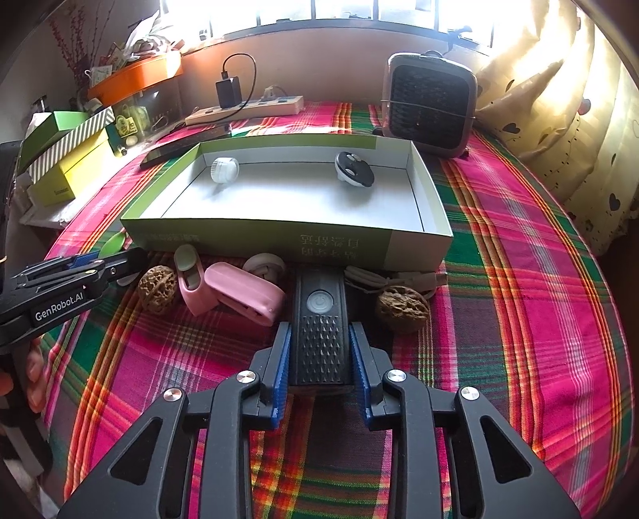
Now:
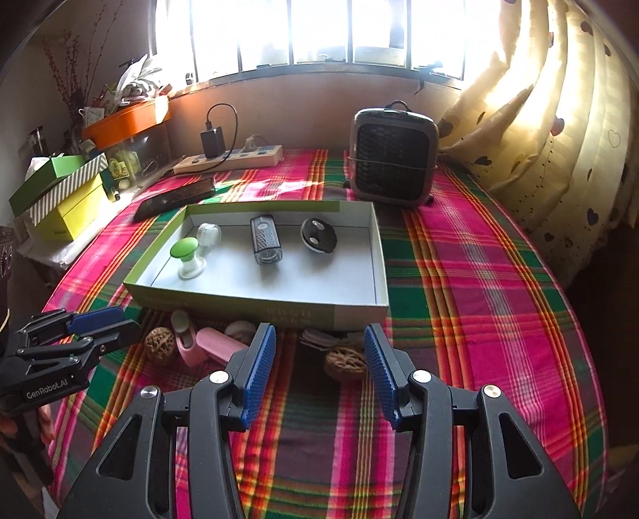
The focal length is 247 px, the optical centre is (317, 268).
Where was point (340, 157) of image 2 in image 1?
[365, 109]
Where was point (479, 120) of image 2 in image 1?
[508, 87]
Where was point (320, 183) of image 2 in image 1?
[348, 129]
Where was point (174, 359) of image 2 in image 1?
[174, 307]
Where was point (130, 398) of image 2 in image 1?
[119, 358]
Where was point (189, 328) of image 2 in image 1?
[196, 265]
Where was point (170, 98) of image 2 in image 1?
[182, 54]
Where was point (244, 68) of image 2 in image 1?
[262, 22]
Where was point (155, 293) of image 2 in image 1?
[161, 226]
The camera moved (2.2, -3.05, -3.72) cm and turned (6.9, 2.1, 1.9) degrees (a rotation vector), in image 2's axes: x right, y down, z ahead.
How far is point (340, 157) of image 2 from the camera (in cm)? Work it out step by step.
Match in image 1: (365, 109)
Lens distortion: too large to triangulate
Estimated depth ≈ 50.2 cm
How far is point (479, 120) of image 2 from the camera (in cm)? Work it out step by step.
Match in image 1: (508, 87)
Lens distortion: too large to triangulate
Estimated depth ≈ 39.3 cm
